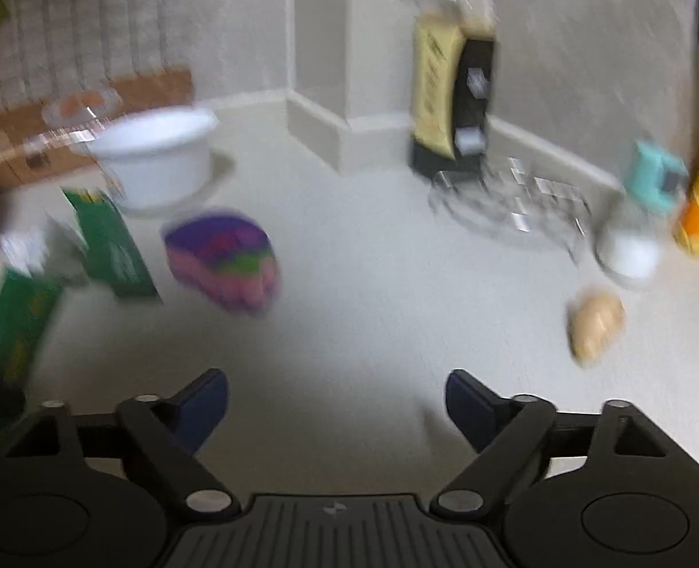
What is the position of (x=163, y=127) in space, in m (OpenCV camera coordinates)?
(-0.219, -0.185, 0.448)

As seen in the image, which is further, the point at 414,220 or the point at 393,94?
the point at 393,94

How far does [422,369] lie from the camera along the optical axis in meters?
0.255

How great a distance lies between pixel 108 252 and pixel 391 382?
0.241 metres

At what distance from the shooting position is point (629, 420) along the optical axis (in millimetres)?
78

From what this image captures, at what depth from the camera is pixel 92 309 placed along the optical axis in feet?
0.938

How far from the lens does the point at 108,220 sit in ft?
1.159

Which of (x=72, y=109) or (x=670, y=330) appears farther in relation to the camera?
(x=72, y=109)

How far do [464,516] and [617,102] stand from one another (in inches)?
17.53

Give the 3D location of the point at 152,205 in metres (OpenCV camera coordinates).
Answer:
(-0.199, -0.079, 0.397)

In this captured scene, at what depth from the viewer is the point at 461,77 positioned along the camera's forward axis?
1.281 ft

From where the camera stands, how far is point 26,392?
0.215 m

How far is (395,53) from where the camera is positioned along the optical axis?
1.446ft

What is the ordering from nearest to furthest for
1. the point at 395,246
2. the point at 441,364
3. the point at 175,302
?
1. the point at 441,364
2. the point at 175,302
3. the point at 395,246

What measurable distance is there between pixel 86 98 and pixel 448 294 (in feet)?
1.751

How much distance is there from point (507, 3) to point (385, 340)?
17.35 inches

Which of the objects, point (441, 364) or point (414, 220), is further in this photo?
point (414, 220)

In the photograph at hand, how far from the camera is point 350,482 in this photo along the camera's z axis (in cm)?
19.3

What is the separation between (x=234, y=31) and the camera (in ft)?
1.699

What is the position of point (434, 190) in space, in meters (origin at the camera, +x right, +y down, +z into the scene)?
(0.095, -0.103, 0.462)

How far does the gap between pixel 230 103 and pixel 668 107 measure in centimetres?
56.4

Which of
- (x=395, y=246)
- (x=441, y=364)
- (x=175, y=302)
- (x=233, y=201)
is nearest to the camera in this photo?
(x=441, y=364)

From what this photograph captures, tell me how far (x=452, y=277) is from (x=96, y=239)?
0.300 meters
